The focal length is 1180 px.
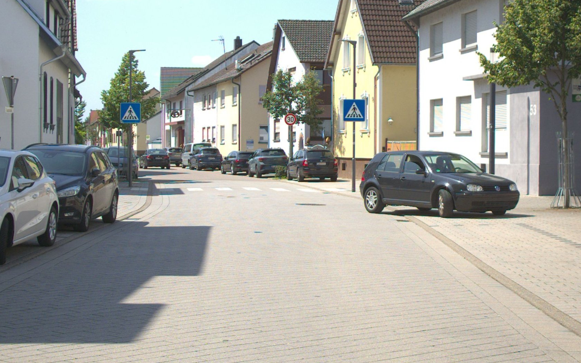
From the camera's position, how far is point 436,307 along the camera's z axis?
11.5 metres

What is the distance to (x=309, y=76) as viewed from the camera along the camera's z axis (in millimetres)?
66862

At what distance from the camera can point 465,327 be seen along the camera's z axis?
34.0 ft

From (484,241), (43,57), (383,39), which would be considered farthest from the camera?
(383,39)

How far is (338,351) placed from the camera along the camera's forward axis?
8.92 metres

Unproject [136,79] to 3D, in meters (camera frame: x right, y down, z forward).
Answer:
(-6.77, -4.44, 51.83)

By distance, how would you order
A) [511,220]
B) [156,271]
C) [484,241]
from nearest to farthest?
1. [156,271]
2. [484,241]
3. [511,220]

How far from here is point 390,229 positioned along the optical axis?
2204cm

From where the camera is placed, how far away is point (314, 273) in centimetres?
1451

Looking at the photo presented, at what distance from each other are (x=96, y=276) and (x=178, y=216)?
11.4 m

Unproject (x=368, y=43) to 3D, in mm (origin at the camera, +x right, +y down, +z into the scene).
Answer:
(3633, -6379, 55048)

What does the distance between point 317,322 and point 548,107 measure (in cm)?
2554

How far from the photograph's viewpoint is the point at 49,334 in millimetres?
9579

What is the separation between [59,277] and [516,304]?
5.35m

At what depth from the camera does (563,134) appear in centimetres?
3448

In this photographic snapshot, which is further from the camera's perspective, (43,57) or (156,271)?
(43,57)

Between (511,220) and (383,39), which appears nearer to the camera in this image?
(511,220)

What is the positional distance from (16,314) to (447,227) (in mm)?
13404

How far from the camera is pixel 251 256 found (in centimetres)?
1632

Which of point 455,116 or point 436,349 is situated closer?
point 436,349

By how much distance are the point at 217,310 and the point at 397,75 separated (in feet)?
137

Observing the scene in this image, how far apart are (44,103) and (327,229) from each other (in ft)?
57.7

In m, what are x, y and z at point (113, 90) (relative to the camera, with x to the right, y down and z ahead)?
(-7.71, -3.91, 51.32)
